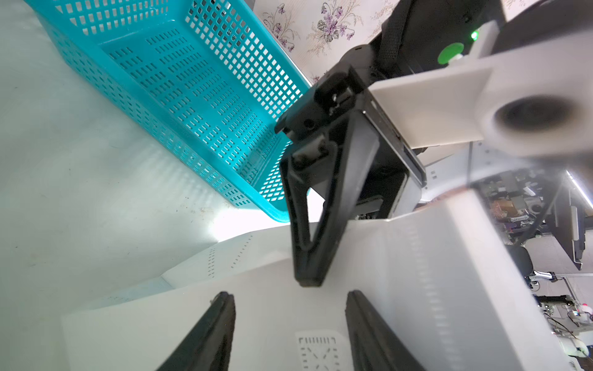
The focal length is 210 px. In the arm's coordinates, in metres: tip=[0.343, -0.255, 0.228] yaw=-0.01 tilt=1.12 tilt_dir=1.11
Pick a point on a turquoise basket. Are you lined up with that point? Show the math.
Turquoise basket: pixel (188, 63)
Where the gripper would land if lowered straight down: (166, 299)
Gap right in the image ≈ -0.049 m, after correcting for the viewing angle (in raw pixels, the point is right of the landing spot)
Gap up in the image ≈ 0.334 m
Image right, in the arm's axes = (cos(yaw), sin(yaw)) = (cos(-0.01), sin(-0.01)) = (1.000, -0.010)
Image up, in the arm's axes = (-sin(yaw), cos(yaw)) = (0.010, 1.000)
Move = gap right × image right + gap up × image up = -0.049 × (1.000, -0.010) + 0.334 × (0.010, 1.000) = (-0.046, 0.334) m
Goal = tip + move = (0.343, -0.255) + (-0.046, 0.334) = (0.297, 0.079) m
Distance to move = √((-0.046)² + 0.334²) = 0.337 m
Lined up (within 0.02 m)? 0.337 ≥ 0.02, so no
